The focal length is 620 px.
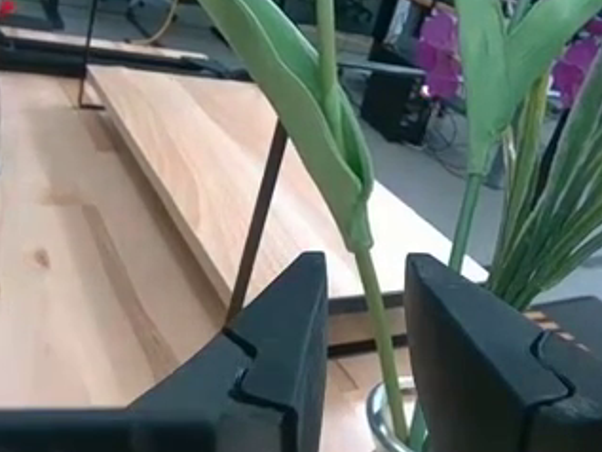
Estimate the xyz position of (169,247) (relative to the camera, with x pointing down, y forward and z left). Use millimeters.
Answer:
(14, 444, 92)

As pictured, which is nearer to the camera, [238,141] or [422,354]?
[422,354]

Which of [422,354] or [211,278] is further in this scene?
[211,278]

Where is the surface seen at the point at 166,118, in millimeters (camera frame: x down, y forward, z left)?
(-96, 545, 119)

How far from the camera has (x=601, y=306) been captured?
2364mm

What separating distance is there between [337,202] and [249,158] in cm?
35.0

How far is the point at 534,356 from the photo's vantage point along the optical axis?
68 millimetres

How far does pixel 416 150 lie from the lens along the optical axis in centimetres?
351.1

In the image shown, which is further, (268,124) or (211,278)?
(268,124)

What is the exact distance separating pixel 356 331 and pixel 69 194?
0.798 feet

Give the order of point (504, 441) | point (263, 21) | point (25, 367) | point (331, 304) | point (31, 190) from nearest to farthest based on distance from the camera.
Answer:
1. point (504, 441)
2. point (263, 21)
3. point (25, 367)
4. point (331, 304)
5. point (31, 190)

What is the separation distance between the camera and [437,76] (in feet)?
0.974

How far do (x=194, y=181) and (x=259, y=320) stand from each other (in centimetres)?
37.6

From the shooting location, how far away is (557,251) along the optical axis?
188 millimetres

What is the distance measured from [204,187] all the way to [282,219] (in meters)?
0.061

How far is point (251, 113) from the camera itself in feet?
2.030

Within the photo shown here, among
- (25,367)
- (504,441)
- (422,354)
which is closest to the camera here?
(504,441)

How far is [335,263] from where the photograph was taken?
39.4cm

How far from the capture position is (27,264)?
38.4cm

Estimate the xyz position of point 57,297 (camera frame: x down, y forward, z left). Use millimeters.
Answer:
(40, 365, 140)

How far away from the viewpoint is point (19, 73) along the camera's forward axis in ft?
2.206

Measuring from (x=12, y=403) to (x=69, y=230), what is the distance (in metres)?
0.162

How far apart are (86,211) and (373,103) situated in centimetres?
329.4
